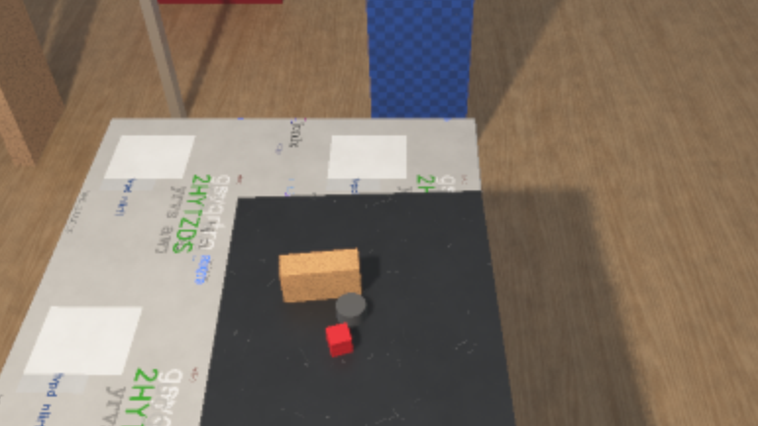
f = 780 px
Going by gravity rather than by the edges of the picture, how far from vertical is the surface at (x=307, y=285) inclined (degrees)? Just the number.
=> 0
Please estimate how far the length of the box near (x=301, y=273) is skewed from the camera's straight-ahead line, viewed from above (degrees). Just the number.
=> 87
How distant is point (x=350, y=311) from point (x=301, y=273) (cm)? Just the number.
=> 8.3
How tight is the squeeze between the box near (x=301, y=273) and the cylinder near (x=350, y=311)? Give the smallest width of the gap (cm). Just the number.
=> 1.0
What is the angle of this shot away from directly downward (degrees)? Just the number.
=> 44
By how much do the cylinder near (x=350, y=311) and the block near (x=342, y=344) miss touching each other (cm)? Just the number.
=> 1.3
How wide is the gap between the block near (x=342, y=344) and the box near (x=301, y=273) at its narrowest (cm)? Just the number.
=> 6.3
